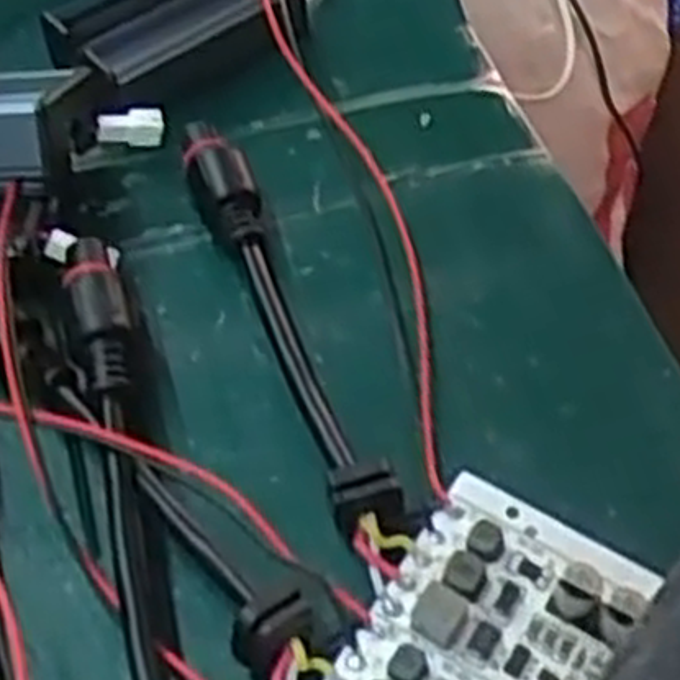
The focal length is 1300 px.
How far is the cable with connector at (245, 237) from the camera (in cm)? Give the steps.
Endpoints: (200, 122), (395, 563)
Real size ≈ 8.6 cm
Size in pixels = √((395 − 200)² + (563 − 122)²) = 482 px
Distance = focal length × real size / size in pixels = 1300 × 8.6 / 482 = 23.2 cm
